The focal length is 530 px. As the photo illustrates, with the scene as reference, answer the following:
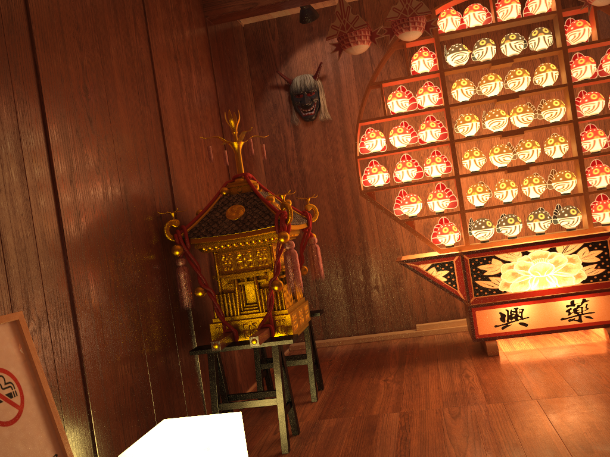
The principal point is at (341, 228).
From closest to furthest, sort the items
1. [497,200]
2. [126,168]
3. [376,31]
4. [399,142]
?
[126,168] < [376,31] < [399,142] < [497,200]

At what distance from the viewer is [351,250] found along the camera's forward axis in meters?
4.00

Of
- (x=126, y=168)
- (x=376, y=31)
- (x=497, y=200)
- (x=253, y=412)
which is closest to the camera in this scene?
(x=126, y=168)

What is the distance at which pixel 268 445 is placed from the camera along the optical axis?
225 centimetres

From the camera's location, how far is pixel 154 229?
2.27 meters

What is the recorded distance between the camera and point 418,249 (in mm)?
3927

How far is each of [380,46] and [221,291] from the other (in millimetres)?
2378

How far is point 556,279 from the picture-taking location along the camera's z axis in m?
3.07

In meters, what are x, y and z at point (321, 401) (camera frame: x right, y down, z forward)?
(-0.11, 0.89, 2.72)

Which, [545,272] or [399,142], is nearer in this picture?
[545,272]

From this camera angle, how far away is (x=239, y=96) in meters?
3.72

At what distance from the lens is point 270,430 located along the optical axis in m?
2.42

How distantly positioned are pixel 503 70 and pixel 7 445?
3625 mm

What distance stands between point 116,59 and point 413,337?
8.71 ft

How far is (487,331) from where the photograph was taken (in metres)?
3.14

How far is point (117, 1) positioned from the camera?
7.34 ft

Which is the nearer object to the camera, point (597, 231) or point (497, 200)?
point (597, 231)

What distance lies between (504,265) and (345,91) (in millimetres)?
1784

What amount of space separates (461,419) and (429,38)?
2242 mm

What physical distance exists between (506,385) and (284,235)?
131 centimetres

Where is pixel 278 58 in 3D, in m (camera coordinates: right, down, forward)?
(-0.49, -1.31, 4.04)

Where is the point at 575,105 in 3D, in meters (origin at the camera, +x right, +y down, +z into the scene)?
(1.40, -0.74, 3.15)
